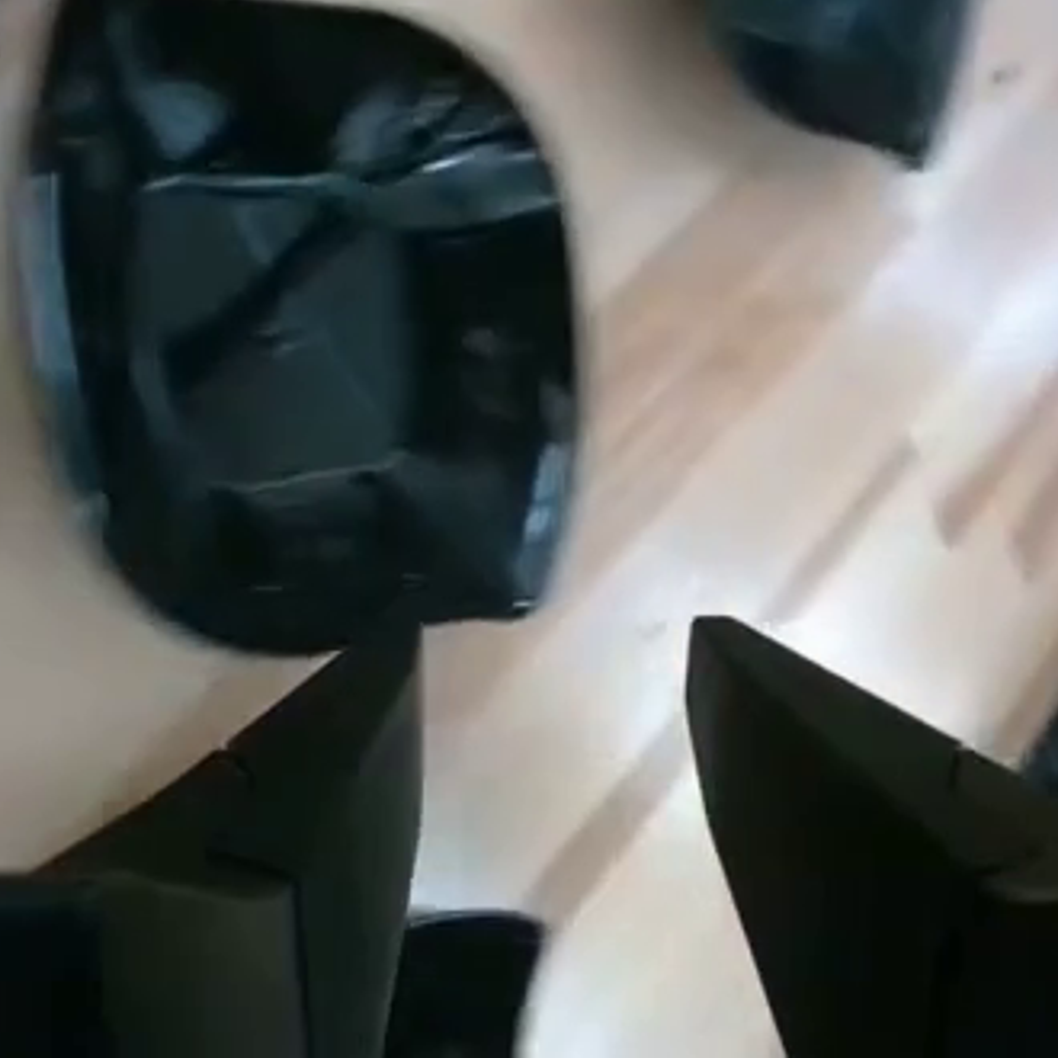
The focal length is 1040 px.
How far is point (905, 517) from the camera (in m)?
0.276
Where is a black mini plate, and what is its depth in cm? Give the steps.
Pixel: (322, 100)
Endpoints: (299, 4), (299, 652)
Apparent size = 652 - 4 = 648 px
Real size ~ 9.4 cm
Depth = focal length * real size / apparent size = 1040 * 9.4 / 648 = 15.1 cm
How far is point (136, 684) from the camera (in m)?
0.164
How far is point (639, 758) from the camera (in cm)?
23.5
